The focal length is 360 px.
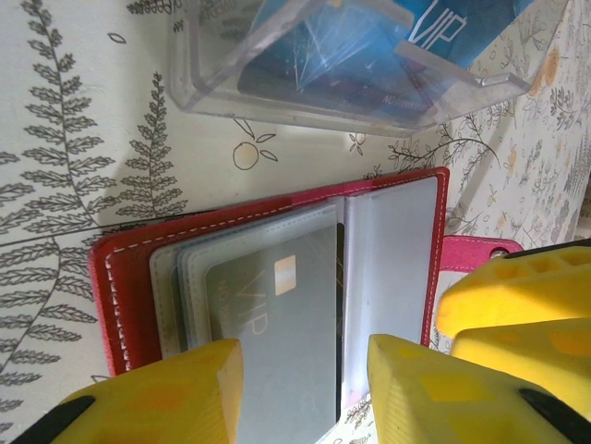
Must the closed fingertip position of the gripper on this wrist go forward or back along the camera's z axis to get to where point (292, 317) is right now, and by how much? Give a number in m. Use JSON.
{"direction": "forward", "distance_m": 0.020}

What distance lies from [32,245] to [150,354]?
3.6 cm

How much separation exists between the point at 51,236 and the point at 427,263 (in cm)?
15.7

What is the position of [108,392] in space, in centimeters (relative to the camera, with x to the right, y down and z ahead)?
(-3.5, 3.1, 6.5)

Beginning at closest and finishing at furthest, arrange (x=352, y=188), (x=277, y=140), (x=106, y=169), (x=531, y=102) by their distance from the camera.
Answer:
1. (x=106, y=169)
2. (x=277, y=140)
3. (x=352, y=188)
4. (x=531, y=102)

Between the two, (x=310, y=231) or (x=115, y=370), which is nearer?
(x=115, y=370)

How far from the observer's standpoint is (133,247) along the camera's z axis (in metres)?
0.080

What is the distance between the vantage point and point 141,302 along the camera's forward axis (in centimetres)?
8.3

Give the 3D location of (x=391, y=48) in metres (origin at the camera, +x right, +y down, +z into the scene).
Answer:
(0.020, -0.037, 0.075)

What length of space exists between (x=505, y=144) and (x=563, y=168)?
8.06 inches

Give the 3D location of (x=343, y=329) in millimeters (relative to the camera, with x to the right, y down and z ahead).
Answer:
(17, 41, 138)

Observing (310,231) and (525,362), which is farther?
(310,231)

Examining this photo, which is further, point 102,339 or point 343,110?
point 343,110

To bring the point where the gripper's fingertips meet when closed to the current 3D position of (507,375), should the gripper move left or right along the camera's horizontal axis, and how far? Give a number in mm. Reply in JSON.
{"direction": "right", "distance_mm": 38}

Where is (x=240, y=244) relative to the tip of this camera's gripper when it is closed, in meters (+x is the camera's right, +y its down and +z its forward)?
(-0.017, -0.029, 0.001)

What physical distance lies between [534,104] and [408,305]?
20.6 centimetres

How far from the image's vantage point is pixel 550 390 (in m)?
0.084

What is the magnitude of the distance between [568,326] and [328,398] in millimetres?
84

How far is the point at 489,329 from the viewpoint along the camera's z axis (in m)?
0.102

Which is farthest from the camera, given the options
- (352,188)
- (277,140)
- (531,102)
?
(531,102)

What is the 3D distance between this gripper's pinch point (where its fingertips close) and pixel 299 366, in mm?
31

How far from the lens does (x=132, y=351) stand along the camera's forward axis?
8.4cm

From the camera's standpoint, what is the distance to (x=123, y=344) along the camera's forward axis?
8.3 centimetres

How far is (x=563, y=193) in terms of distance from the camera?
1.372ft

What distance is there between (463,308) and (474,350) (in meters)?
0.031

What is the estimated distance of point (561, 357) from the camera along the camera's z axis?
8.6cm

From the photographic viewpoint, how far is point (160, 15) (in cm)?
7.8
